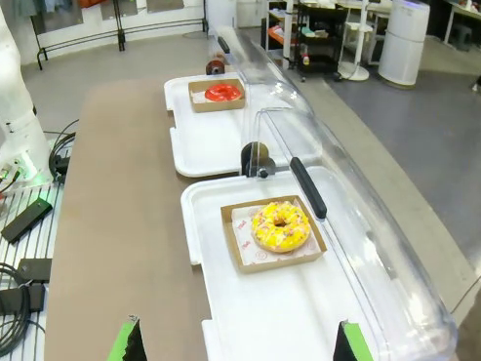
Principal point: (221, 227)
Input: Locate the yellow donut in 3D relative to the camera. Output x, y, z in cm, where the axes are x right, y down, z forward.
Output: 9.7, -0.5, 57.1
